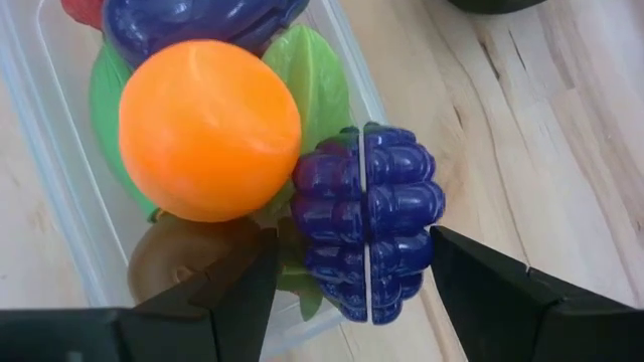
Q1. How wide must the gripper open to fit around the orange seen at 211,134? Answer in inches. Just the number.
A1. 1.9

